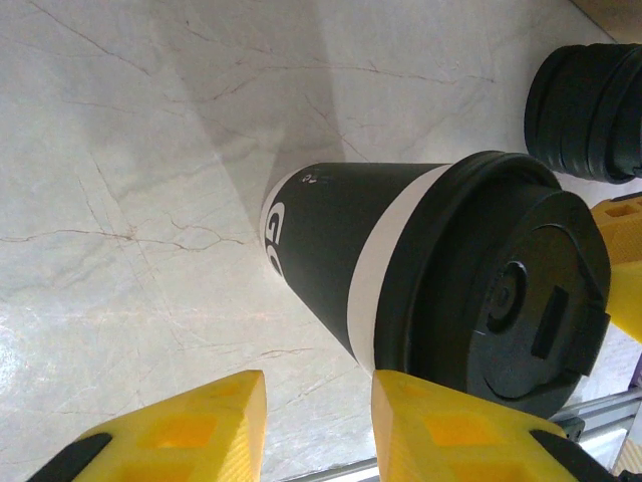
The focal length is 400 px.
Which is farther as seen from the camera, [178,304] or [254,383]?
[178,304]

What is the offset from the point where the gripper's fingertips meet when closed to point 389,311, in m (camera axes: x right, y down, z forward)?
(0.018, -0.018, 0.004)

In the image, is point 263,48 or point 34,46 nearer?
point 34,46

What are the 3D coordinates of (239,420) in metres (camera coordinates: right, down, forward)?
(-0.013, 0.030, 0.067)

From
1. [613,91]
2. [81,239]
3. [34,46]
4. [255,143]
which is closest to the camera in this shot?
[34,46]

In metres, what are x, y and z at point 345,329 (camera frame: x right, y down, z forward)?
(0.009, 0.026, 0.117)

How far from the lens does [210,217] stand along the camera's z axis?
182 mm

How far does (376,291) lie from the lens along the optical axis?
0.335 ft

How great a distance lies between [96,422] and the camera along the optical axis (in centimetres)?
18.0

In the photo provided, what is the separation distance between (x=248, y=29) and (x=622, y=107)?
22.4 cm

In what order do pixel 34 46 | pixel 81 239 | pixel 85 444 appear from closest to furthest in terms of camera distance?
pixel 85 444 < pixel 34 46 < pixel 81 239

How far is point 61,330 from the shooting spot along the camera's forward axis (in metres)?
0.16

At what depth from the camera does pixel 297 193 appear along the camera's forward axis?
0.16 m

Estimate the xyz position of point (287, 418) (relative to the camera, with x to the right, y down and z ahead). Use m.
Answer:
(-0.017, 0.107, 0.240)

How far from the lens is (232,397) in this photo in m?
0.08

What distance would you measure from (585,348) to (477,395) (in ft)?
0.17

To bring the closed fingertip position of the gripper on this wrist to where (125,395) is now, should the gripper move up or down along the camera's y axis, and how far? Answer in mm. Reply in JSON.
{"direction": "down", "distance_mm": 36}

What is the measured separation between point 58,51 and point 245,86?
0.07 meters

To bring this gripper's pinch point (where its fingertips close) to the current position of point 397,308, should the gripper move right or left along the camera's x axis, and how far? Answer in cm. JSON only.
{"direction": "right", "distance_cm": 1.9}

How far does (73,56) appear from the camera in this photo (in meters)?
0.14

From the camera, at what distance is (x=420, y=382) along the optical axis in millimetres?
82

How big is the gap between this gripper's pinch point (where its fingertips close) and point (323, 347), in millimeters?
150

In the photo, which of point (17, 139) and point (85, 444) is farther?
point (17, 139)

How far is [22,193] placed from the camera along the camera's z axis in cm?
14.3

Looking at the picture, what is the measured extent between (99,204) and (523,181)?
0.500 feet

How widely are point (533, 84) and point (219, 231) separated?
24.3cm

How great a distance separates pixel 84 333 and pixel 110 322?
0.035 ft
